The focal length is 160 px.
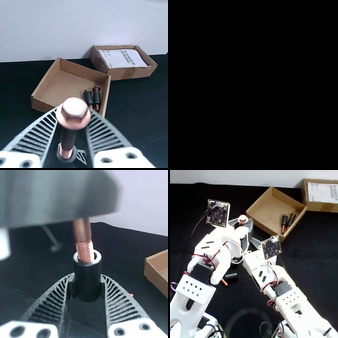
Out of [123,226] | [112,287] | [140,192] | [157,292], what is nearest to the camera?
[112,287]

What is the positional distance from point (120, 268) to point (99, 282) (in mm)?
250

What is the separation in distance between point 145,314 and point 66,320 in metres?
0.044

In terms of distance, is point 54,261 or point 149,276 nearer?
point 149,276

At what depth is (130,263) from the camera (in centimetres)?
36.6

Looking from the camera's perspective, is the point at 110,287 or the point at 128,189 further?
the point at 128,189

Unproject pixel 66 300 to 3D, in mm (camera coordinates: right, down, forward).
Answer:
(-11, 29, 101)

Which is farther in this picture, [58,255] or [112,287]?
[58,255]

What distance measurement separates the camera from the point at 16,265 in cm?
43.1

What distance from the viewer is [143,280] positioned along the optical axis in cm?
32.0

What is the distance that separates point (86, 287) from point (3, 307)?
28.4cm

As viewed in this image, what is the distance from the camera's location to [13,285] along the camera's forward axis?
14.87 inches

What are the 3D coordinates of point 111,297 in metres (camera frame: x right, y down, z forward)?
(0.018, 0.028, 0.101)

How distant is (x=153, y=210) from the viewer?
0.395 m

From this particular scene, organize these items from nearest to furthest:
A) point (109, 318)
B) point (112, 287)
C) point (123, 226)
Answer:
point (109, 318) → point (112, 287) → point (123, 226)

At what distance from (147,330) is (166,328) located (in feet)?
0.665

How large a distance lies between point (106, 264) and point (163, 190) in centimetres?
21.5

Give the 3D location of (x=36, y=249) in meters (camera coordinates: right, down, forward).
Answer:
(-0.136, -0.013, 0.464)

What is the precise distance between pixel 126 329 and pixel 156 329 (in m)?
0.014

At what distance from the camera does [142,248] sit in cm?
40.3

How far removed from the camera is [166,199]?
362 millimetres

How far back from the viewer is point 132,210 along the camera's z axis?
42.6 centimetres

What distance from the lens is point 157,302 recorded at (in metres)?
0.276
